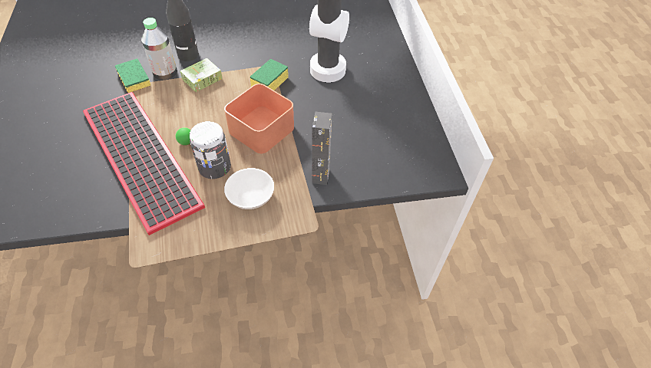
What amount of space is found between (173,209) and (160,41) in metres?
0.475

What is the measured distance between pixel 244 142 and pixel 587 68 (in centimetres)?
194.2

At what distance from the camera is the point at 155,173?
3.554 ft

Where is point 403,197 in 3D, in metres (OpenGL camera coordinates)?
(0.178, -0.031, -1.089)

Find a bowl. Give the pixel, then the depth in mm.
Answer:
(249, 188), 1081 mm

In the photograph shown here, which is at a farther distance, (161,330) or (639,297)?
(639,297)

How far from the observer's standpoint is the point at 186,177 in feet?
3.552

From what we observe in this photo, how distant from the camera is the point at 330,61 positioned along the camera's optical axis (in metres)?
1.279

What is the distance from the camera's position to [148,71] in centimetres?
132.4

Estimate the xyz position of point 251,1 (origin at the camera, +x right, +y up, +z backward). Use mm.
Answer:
(-240, 592, -1543)

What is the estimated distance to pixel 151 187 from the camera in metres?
1.060

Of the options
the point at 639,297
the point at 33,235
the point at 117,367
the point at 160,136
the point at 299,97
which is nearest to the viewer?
the point at 33,235

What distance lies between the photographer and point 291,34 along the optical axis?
4.737 ft

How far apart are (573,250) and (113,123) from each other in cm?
156.0

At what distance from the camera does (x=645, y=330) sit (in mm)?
1530

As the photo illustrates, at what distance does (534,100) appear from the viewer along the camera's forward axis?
85.76 inches

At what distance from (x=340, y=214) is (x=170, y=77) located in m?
0.785

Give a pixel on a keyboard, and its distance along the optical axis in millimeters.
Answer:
[143, 163], 1101 millimeters

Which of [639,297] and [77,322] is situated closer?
[77,322]
